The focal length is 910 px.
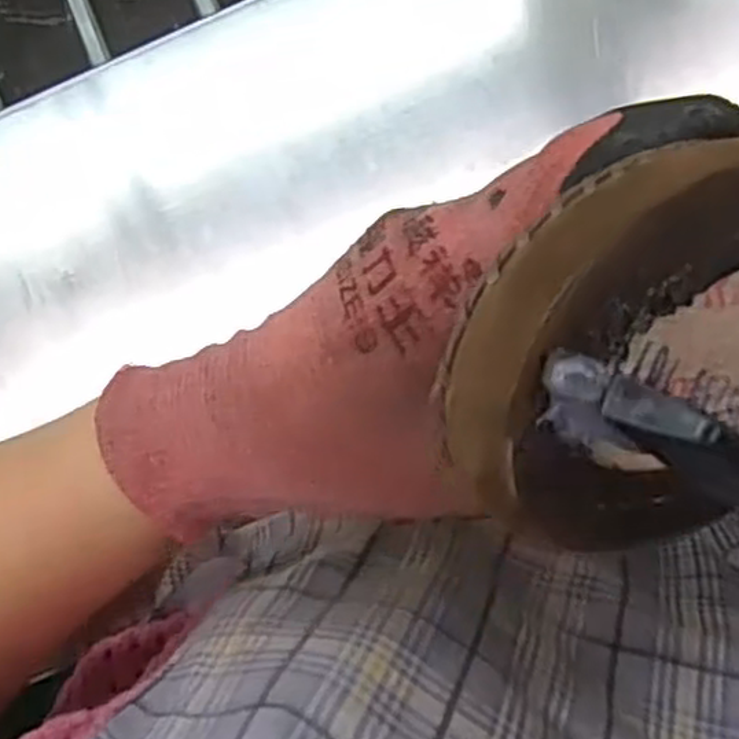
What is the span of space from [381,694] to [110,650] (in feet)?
0.593

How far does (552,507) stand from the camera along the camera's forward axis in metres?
0.191

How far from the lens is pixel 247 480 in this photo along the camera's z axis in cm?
24.7

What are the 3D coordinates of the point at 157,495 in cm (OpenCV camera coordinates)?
(-5.8, 3.2, 25.1)

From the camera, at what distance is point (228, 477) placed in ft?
0.814

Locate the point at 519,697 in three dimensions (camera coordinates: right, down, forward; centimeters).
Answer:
(4.0, 8.9, 28.7)

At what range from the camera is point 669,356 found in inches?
8.08

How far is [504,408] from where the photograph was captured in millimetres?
177

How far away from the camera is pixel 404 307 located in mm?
233

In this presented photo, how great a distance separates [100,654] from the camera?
401 mm

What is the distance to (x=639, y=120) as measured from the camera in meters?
0.229

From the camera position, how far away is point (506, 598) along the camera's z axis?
1.104 feet

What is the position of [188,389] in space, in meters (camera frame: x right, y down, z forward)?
(-0.051, 0.004, 0.254)

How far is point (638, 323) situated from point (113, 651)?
296 millimetres

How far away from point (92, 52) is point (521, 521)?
364mm
